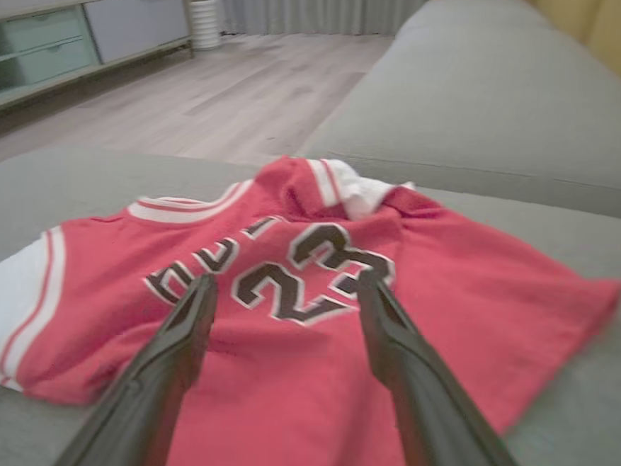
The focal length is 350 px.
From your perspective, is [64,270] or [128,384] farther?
[64,270]

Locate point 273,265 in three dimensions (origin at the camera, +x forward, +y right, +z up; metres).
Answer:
(0.224, -0.024, -0.021)

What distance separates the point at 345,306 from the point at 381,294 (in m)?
0.106

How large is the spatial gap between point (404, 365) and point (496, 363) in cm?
12.8

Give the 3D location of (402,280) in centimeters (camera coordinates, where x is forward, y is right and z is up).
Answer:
(22.9, 5.9, -3.1)

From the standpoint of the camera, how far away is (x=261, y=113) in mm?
1687

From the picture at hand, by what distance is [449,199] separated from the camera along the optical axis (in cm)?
33.7

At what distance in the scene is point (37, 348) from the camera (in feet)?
0.585

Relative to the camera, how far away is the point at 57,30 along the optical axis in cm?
177.1

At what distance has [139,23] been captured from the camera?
2.263m

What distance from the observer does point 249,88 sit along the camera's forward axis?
206.0 centimetres

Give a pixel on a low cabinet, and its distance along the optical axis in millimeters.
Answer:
[6,57], 1583 millimeters

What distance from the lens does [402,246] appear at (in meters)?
0.256

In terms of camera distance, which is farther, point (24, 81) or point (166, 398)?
point (24, 81)

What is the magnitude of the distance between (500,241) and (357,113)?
16.35 inches

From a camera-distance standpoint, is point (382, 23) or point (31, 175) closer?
point (31, 175)

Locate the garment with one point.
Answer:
[282, 312]

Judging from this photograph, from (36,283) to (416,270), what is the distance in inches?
10.67

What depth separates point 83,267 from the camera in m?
0.240
